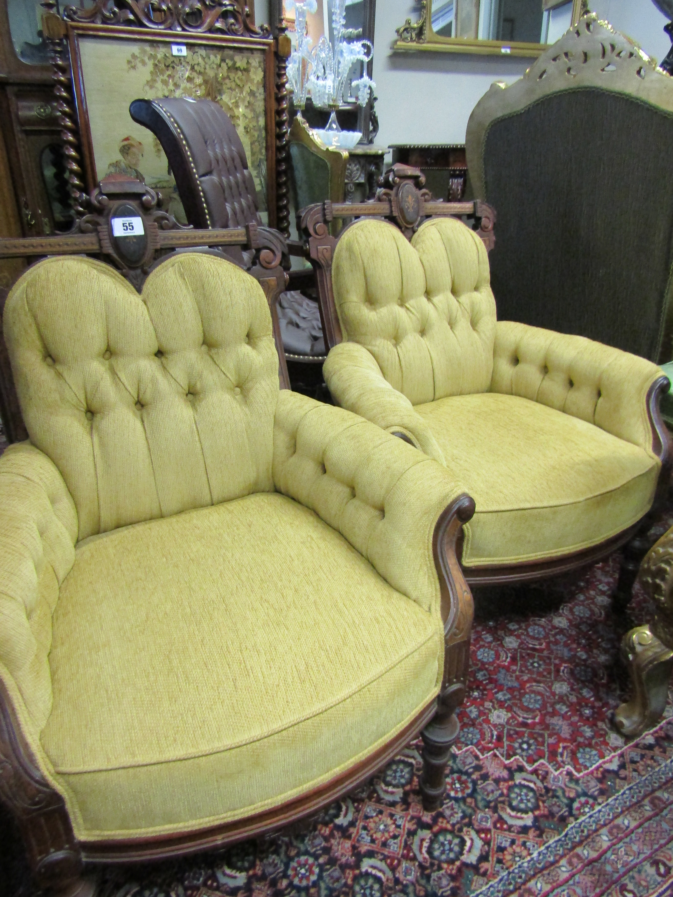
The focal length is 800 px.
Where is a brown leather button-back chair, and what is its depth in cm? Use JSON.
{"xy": [221, 191], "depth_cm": 214.4}
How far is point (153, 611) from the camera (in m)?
1.120
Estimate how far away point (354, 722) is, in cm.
104.5
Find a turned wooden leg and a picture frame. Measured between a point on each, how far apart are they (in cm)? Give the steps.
Turned wooden leg: pixel (452, 649), depth ≈ 116.0 cm
Picture frame: pixel (172, 75), depth ≈ 243.7 cm
Offset across the image ≈ 157.4 cm
Depth offset = 243.7 − 116.0 = 127.7 cm
Straight-line distance = √(offset across the image² + depth offset²) = √(157.4² + 127.7²) = 202.7 cm
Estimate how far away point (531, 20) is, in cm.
340.0
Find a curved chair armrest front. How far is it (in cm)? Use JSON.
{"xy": [368, 491], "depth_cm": 122.6}
